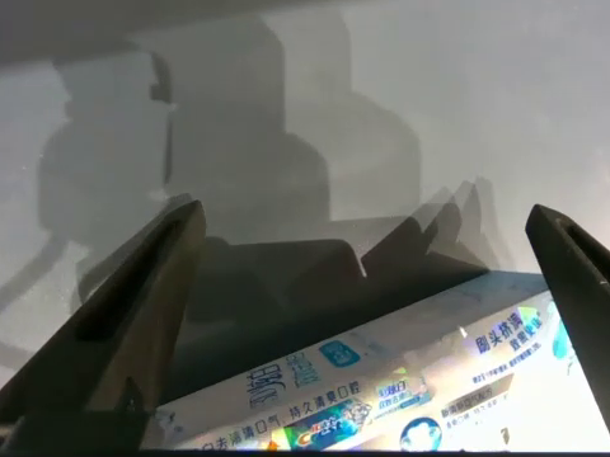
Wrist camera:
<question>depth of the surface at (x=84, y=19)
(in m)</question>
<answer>Close to 0.145 m.</answer>
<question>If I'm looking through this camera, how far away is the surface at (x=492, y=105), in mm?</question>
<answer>Estimated at 161 mm.</answer>
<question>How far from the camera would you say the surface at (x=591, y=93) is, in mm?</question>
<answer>The surface at (x=591, y=93) sits about 167 mm away.</answer>
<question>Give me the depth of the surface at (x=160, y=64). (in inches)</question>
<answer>Maybe 5.8 in.</answer>
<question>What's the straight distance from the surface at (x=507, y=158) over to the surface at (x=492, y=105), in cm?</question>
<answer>I get 2.1 cm.</answer>
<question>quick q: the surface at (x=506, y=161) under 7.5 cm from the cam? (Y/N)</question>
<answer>N.</answer>
